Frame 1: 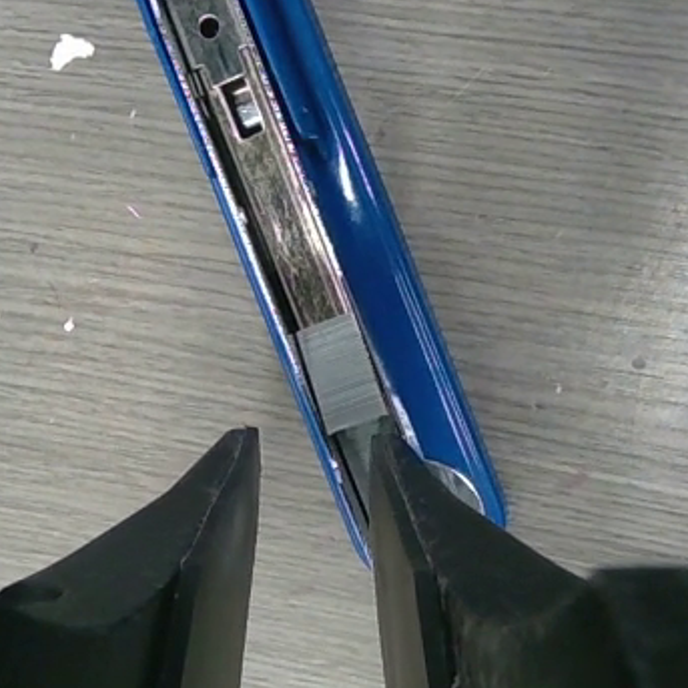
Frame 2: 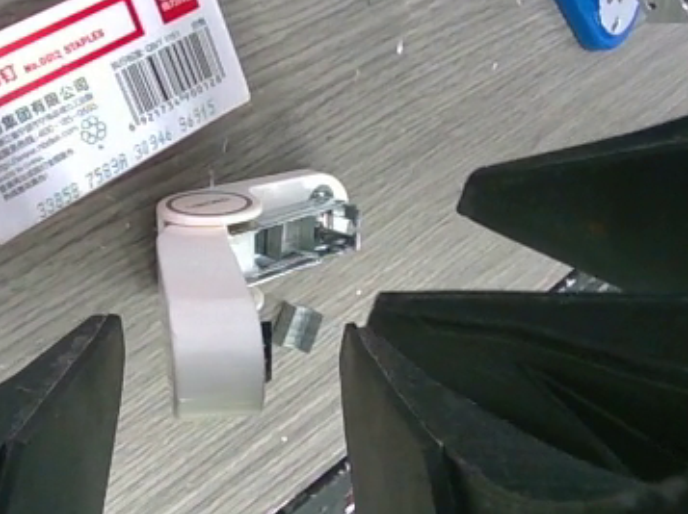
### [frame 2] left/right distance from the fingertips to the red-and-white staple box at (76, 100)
Left by 0.031 metres.

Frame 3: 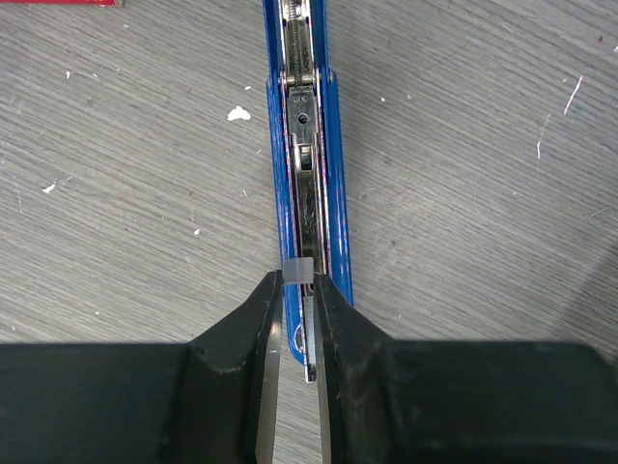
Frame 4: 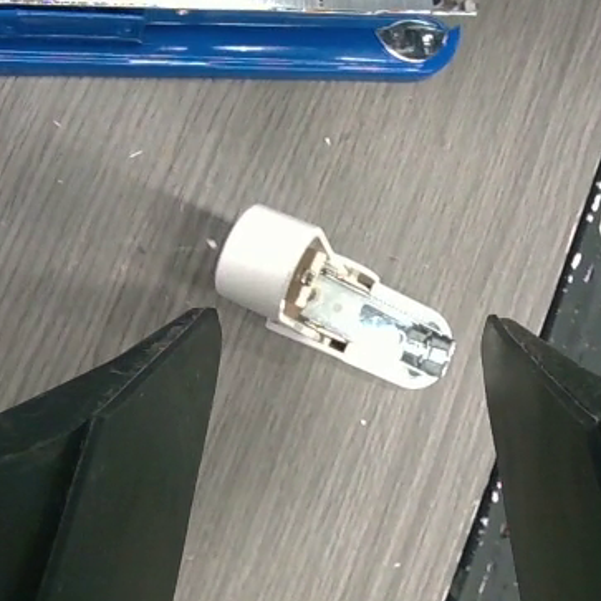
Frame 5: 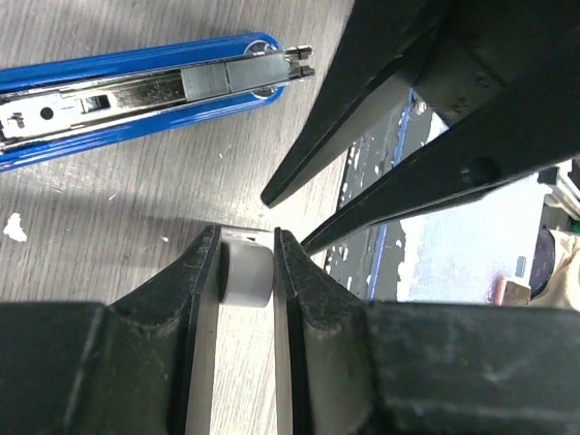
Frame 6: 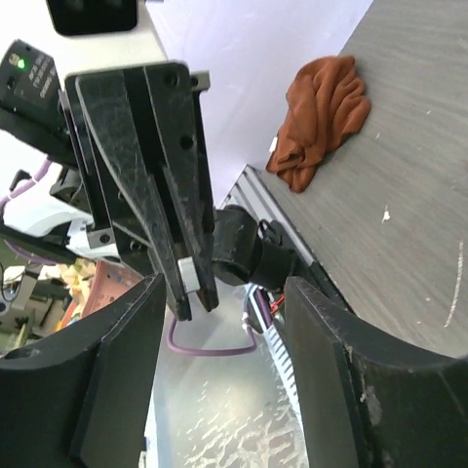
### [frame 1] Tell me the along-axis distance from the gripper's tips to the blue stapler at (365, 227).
0.045 metres.

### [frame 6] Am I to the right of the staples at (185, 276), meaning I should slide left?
Yes.

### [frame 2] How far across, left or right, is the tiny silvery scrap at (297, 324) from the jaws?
Right by 0.020 metres.

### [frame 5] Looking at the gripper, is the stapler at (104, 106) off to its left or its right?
Left.

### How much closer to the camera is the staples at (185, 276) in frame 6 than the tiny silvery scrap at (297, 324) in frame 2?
0.068 metres.

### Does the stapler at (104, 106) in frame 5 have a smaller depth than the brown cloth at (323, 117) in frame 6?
Yes.

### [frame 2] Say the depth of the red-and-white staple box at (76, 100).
0.155 metres.

